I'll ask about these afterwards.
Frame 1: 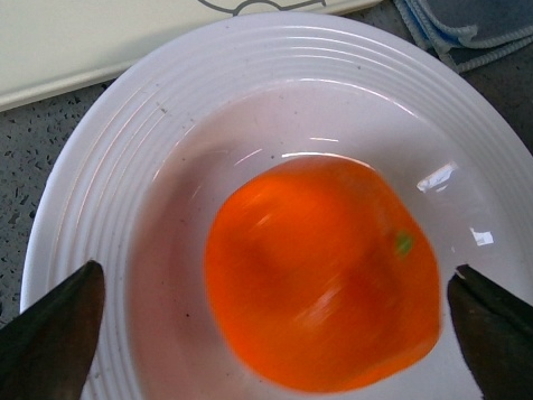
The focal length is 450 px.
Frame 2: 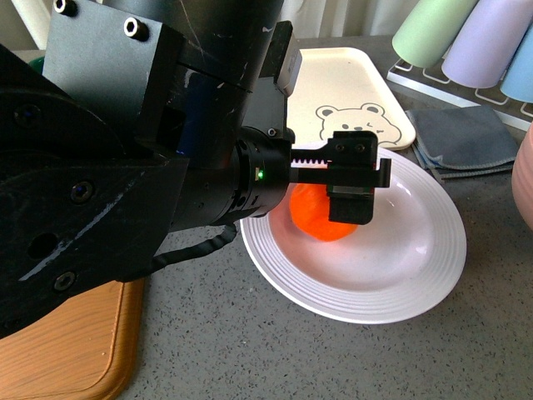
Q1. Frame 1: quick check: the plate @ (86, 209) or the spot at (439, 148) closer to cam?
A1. the plate @ (86, 209)

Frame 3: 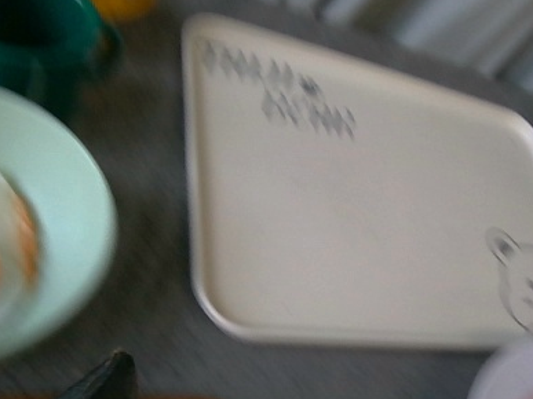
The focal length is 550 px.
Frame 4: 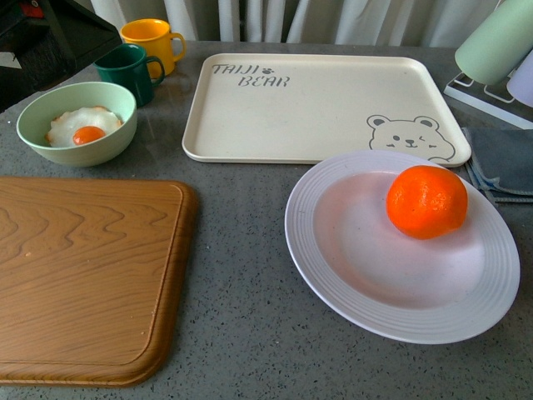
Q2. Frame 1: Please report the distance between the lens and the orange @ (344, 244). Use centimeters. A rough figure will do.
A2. 13 cm

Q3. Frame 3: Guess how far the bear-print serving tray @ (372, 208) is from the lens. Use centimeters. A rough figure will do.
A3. 41 cm

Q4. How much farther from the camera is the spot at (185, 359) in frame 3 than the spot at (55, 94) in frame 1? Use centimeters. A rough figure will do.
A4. 11 cm

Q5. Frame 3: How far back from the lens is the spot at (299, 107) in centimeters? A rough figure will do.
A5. 44 cm

